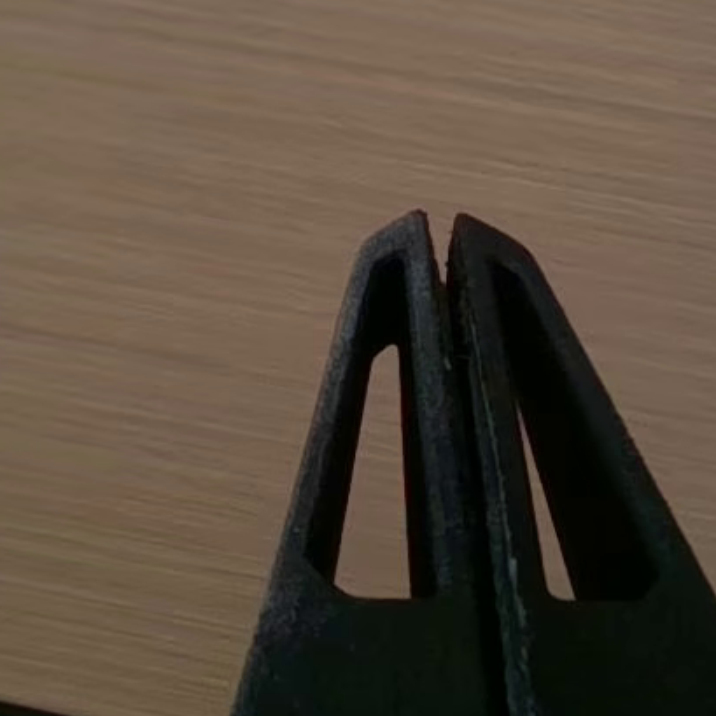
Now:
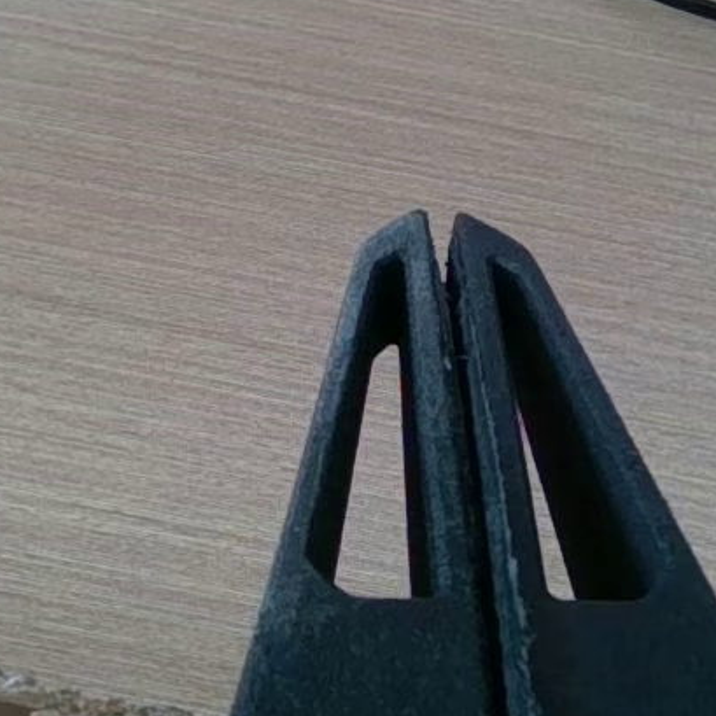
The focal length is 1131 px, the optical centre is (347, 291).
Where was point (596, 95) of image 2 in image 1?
out of view
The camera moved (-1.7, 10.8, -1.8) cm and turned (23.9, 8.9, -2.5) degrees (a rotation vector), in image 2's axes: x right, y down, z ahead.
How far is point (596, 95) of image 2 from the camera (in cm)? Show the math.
Match in image 1: out of view, so can't triangulate
Depth ≈ 28.5 cm
